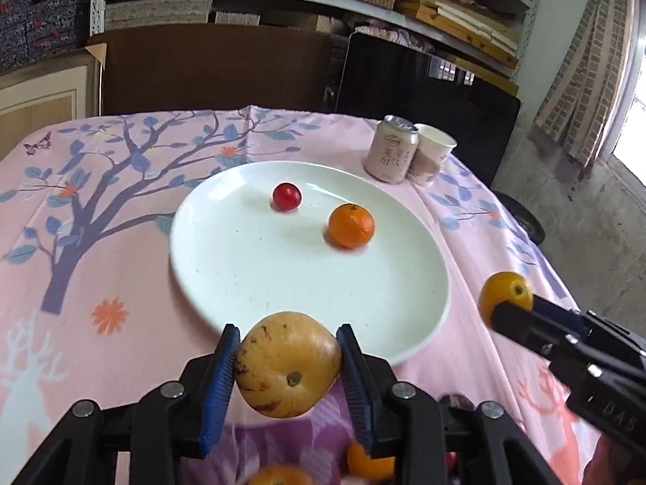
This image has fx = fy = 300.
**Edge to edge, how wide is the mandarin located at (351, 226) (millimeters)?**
Maybe 47 millimeters.

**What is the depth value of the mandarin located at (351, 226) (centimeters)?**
28.0 centimeters or so.

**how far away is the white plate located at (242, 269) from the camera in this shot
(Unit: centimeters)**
25.9 centimeters or so.

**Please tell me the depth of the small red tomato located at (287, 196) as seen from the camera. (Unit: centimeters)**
Looks like 31.4 centimeters.

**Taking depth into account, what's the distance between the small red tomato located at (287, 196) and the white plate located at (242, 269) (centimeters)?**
That's roughly 9.9 centimeters.

